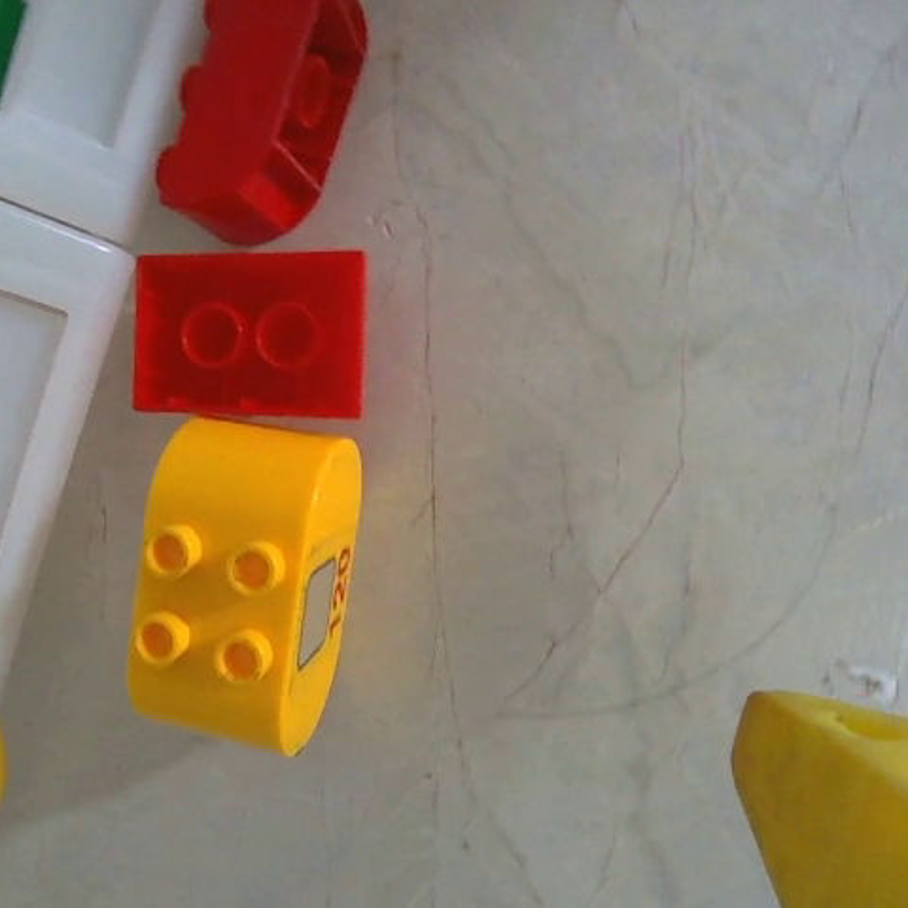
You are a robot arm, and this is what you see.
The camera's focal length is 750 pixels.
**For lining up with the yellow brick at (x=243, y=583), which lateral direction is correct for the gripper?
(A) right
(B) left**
(B) left

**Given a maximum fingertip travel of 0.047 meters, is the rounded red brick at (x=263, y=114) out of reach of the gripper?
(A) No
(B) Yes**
(B) Yes

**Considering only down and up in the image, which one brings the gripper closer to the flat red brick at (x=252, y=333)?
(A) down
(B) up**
(B) up

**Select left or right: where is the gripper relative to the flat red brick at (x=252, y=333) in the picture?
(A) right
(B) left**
(A) right

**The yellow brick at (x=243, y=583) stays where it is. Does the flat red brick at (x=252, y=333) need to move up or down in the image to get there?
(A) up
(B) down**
(B) down

